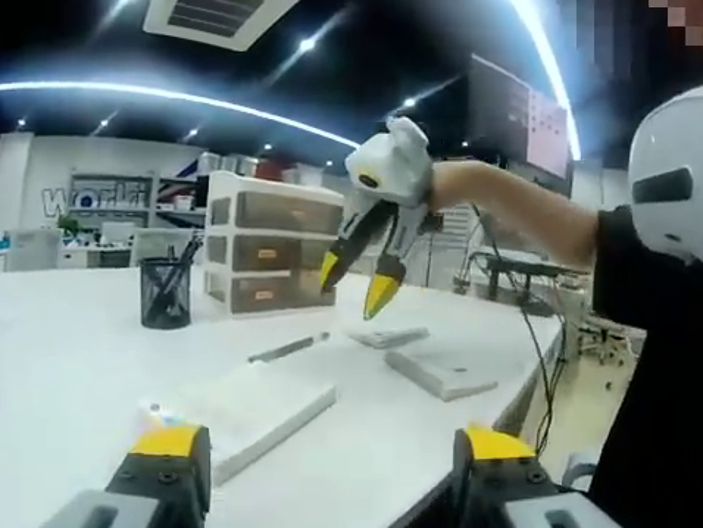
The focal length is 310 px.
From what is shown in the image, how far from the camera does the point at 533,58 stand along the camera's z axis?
2.07 m

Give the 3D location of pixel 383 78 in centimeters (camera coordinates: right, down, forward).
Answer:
(38.1, -209.0, 304.4)

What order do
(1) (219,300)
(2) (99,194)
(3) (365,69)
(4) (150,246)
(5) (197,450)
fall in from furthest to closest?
(2) (99,194)
(3) (365,69)
(4) (150,246)
(1) (219,300)
(5) (197,450)

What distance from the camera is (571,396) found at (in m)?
1.74

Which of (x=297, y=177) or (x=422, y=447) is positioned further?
(x=297, y=177)

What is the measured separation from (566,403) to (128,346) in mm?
2420

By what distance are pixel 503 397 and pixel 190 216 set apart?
5.28m

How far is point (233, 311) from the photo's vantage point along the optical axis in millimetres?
472

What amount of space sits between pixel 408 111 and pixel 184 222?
3876 millimetres

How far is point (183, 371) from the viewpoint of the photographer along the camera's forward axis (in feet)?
0.87

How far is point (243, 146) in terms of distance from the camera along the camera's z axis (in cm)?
527.6

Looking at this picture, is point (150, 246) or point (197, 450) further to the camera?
point (150, 246)

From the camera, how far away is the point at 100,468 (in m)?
0.11

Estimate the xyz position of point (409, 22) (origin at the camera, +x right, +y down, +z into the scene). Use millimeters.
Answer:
(528, -2070, 2033)

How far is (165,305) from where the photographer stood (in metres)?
0.38

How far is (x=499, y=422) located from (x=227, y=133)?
5.47 m

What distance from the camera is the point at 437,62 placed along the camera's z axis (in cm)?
259.6

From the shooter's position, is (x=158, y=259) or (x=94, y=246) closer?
(x=158, y=259)

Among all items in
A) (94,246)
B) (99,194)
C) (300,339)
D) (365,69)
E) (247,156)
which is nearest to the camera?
(300,339)

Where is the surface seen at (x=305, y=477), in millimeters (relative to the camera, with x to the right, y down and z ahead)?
(-26, 126, 151)

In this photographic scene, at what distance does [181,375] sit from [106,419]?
102 mm

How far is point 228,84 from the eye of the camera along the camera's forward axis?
10.044 ft

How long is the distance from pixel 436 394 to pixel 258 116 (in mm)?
4746
